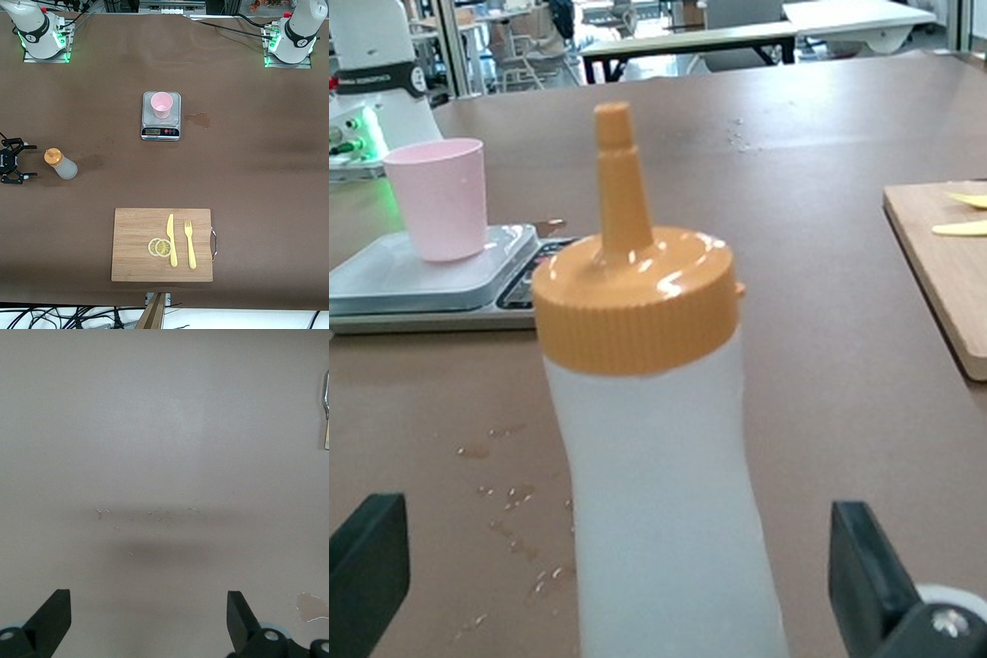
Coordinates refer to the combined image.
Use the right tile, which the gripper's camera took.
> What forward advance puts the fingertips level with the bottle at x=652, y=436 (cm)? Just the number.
1.5
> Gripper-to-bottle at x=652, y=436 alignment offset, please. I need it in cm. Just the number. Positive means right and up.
[0.6, 1.3]
